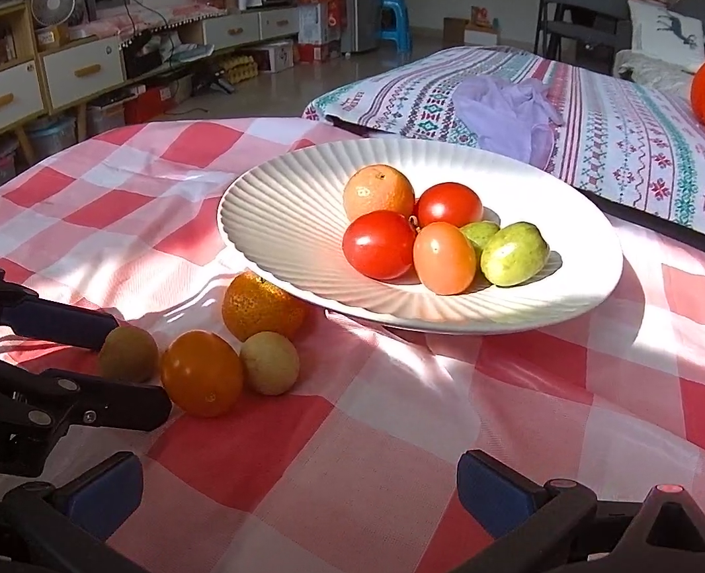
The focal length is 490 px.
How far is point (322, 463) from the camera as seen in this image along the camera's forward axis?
166 millimetres

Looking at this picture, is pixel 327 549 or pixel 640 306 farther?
pixel 640 306

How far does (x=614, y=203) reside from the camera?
343 mm

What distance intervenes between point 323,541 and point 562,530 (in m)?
0.094

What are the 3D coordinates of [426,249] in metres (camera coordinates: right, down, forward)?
(0.035, -0.018, 0.233)

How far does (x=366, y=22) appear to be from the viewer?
313.0cm

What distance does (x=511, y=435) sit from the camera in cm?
18.0

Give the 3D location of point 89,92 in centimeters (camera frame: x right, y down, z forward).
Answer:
(-91.1, -72.6, 148.8)

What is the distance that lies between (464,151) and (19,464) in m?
0.316

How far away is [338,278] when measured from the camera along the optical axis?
0.243 m

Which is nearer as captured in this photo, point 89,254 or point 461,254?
point 461,254

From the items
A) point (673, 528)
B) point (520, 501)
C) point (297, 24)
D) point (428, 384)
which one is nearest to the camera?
point (673, 528)

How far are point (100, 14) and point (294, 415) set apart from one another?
213.2cm

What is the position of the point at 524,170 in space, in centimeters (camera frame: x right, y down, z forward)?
(11.5, -7.9, 30.9)

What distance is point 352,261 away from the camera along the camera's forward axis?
0.251m

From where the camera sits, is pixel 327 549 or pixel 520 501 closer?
pixel 520 501

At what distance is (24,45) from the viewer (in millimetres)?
1212

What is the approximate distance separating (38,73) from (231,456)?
5.426ft

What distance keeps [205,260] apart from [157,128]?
23.6cm

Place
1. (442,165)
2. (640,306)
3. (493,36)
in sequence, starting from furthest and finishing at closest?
1. (493,36)
2. (442,165)
3. (640,306)

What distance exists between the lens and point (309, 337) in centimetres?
22.0

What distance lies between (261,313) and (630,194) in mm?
293

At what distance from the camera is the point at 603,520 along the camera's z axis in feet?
0.243
